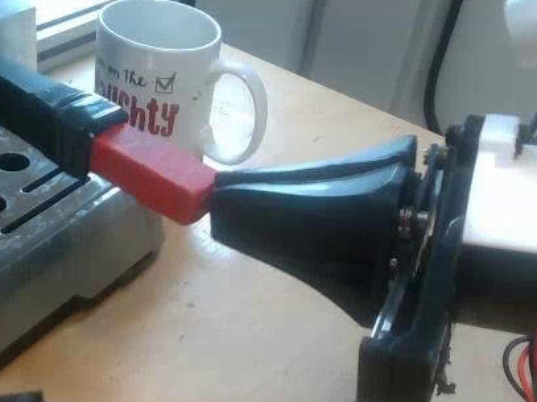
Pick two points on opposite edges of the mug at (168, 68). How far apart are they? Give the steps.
True size ≈ 12.1 cm
Opposite edges: (96, 34), (266, 116)
Size in pixels = √((266 − 96)² + (116 − 34)²) = 189 px
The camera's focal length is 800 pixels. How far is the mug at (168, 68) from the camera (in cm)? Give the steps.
Depth = focal length × true size ÷ size in pixels = 800 × 12.1 ÷ 189 = 51.2 cm
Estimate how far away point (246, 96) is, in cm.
67.4
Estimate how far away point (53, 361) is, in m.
0.41
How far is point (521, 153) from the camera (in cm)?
26.8
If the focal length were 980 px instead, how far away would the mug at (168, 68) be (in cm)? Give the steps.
Depth = focal length × true size ÷ size in pixels = 980 × 12.1 ÷ 189 = 62.7 cm
